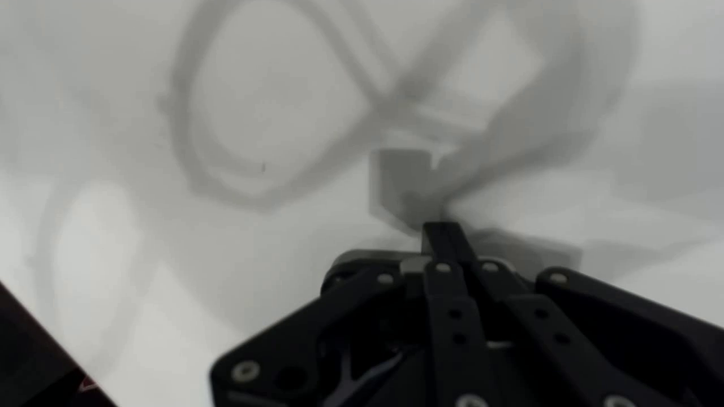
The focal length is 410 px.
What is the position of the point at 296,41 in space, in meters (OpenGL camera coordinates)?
(-0.027, 0.063, -0.161)

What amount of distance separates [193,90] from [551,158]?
14.7 cm

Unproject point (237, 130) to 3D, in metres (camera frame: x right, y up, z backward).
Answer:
(-0.055, 0.032, -0.176)

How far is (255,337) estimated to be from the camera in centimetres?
9.6

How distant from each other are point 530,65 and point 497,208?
0.184 feet

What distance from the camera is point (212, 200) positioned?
190 mm

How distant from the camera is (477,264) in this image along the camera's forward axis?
13.1 centimetres

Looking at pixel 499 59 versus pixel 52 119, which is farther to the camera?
pixel 52 119

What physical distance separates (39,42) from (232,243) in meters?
0.117

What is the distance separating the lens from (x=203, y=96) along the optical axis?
0.569ft

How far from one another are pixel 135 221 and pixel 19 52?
0.086 meters

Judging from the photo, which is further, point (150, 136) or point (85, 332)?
point (85, 332)

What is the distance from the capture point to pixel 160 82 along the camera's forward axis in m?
0.174

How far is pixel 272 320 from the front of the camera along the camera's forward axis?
0.208m

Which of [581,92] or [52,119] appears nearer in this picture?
[581,92]

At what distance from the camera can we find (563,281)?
118mm

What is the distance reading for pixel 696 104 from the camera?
149mm

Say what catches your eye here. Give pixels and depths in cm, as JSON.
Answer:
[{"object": "phone", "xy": [373, 256], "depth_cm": 18.6}]
